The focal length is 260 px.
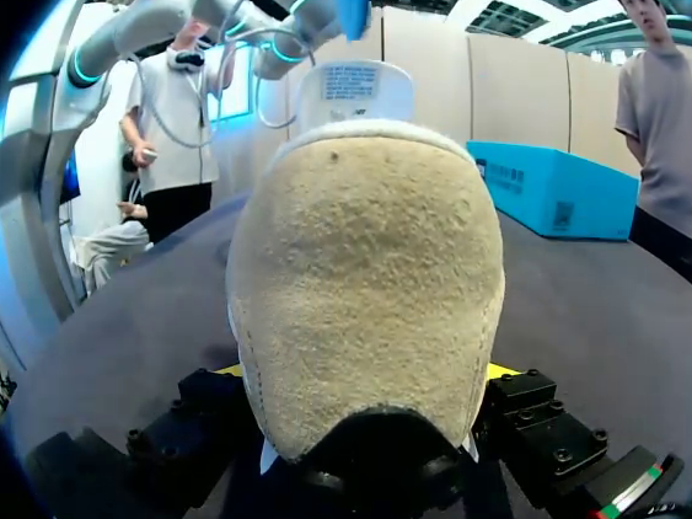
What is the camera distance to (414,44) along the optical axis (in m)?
1.203

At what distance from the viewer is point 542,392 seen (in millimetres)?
56

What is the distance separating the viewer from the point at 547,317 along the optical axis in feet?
0.520

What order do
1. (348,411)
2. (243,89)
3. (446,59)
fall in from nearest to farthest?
(348,411) → (446,59) → (243,89)

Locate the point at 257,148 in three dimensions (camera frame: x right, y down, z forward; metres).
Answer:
(-0.698, -0.857, 1.796)

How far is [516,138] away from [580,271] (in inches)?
69.35

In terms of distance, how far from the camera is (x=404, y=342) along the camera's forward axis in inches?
1.92

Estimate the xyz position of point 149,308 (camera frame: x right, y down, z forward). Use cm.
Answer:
(-19.5, 4.6, 19.8)

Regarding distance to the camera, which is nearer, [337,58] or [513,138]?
[337,58]

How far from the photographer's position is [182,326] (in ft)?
0.579

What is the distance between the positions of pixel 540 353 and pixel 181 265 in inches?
14.87

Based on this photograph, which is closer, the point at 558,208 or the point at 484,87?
the point at 558,208

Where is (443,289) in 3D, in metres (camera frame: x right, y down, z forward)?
(0.020, 0.006, 0.050)

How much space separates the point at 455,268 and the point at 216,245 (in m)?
0.352

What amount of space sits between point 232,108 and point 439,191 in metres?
2.113

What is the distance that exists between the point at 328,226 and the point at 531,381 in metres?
0.080

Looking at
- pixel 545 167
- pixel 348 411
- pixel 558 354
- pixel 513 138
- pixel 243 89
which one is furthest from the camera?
pixel 243 89

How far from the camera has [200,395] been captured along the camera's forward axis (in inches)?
2.51

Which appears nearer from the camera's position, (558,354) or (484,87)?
(558,354)

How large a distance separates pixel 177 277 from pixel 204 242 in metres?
0.110

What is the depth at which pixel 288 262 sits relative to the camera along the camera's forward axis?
53 mm

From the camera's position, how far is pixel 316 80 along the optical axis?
125 mm

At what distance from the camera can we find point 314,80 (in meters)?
0.124
